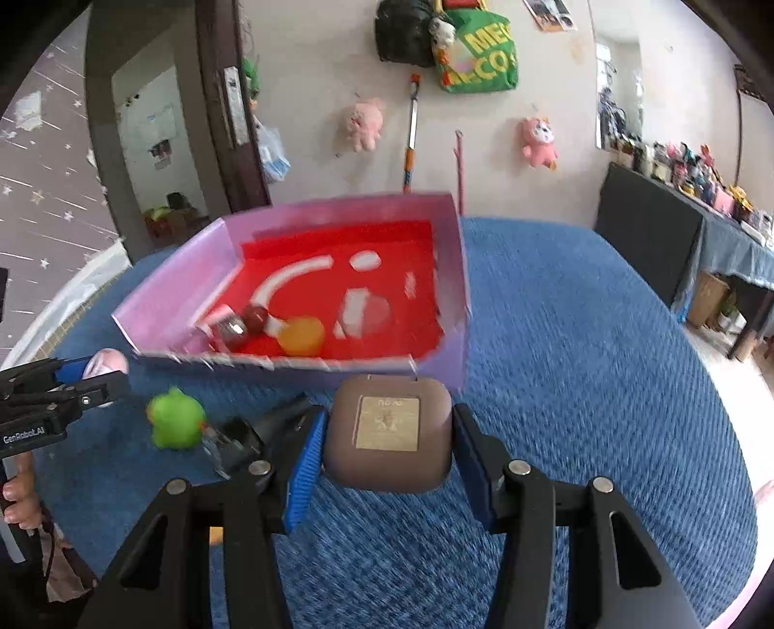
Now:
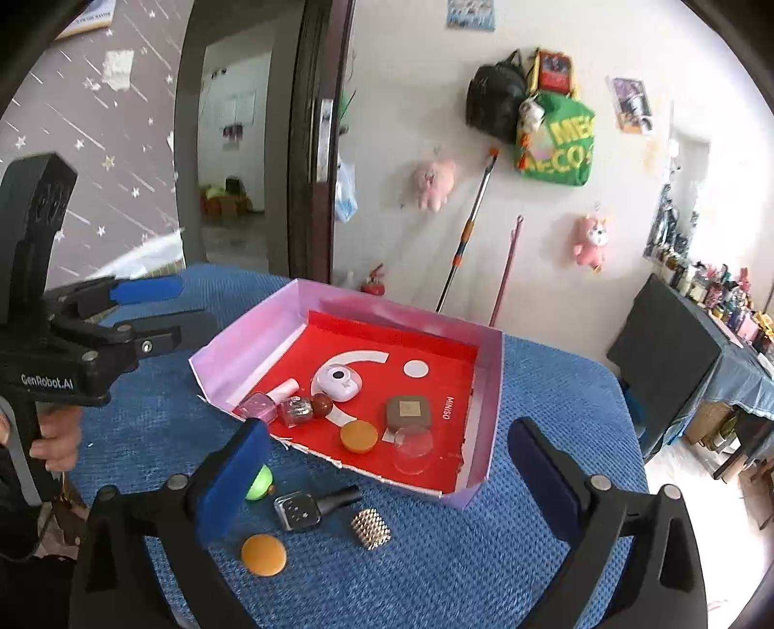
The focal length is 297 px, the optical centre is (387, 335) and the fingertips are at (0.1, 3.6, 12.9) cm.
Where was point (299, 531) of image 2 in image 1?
[236, 467]
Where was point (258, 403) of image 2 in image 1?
[185, 337]
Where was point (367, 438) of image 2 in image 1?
[311, 332]
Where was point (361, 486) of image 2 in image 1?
[308, 390]
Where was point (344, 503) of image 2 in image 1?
[290, 419]
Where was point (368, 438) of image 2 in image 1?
[312, 332]
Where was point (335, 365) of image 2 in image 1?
[273, 282]
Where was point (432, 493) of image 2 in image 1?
[404, 366]
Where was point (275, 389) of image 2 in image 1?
[206, 319]
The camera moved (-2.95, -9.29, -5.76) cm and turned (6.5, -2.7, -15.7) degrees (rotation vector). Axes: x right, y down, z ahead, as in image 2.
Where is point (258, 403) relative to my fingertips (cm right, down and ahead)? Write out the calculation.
Match in image 1: (185, 337)
Lens distortion: too large to triangulate
Depth ≈ 29.1 cm
Right of the camera ≈ -13.9 cm
Down from the camera ≈ 7.3 cm
Offset = (right, down, depth) - fingertips = (-13.9, 7.3, 29.1) - (0.1, 3.6, 12.9) = (-14.0, 3.7, 16.2) cm
Is that point where the fingertips would close? no
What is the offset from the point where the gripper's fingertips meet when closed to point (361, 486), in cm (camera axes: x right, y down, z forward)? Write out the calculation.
Match in image 1: (308, 390)
Lens distortion: too large to triangulate
Depth ≈ 25.4 cm
Right of the camera ≈ -2.5 cm
Down from the camera ≈ 14.2 cm
Offset = (right, down, depth) - fingertips = (-2.5, 14.2, 25.4) - (0.1, 3.6, 12.9) = (-2.6, 10.6, 12.5) cm
Is that point where the fingertips would close? no
